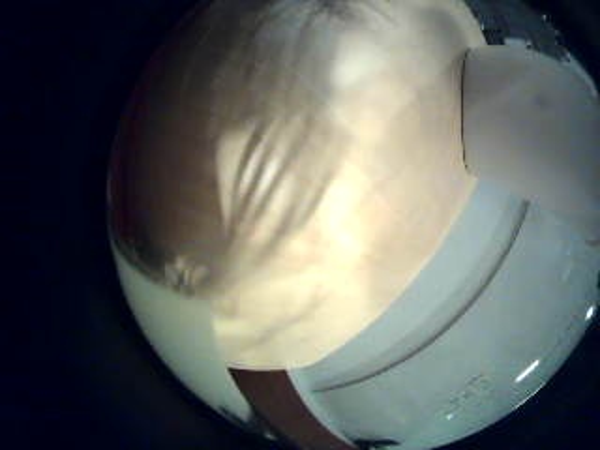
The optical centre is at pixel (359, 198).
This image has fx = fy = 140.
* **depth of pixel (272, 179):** 0.046 meters
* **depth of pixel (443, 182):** 0.116 meters
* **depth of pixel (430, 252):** 0.174 meters
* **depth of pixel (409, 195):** 0.094 meters
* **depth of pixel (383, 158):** 0.069 meters
